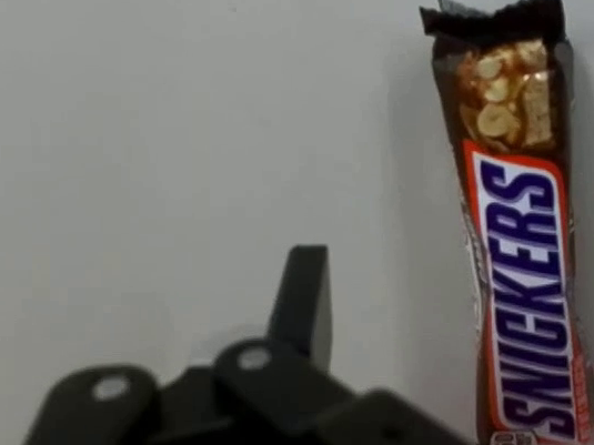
**Question:** Straight-line distance, the chocolate bar at <521, 234> to the shiny wrapper at <530, 300>? Reply in plain English.
**Answer:** The Euclidean distance from the chocolate bar at <521, 234> to the shiny wrapper at <530, 300> measures 0.017 m.

**Question:** please estimate depth for the chocolate bar at <521, 234>
Reply in plain English.
**Answer:** In this image, the depth of the chocolate bar at <521, 234> is roughly 0.190 m.

**Question:** Compute the norm of the vector from the point at <59, 56> to the point at <486, 280>. Reply in plain English.
**Answer:** The real-world distance between the point at <59, 56> and the point at <486, 280> is approximately 0.125 m.

**Question:** distance camera the shiny wrapper at <530, 300>
Reply in plain English.
**Answer:** The distance between the lens and the shiny wrapper at <530, 300> is 0.195 m.

**Question:** The point at <486, 280> — depth? Reply in plain English.
**Answer:** The camera is separated from the point at <486, 280> by 0.198 m.

**Question:** Quick sanity check: the point at <235, 167> more than 0.3 m out from the camera?
**Answer:** Nope.

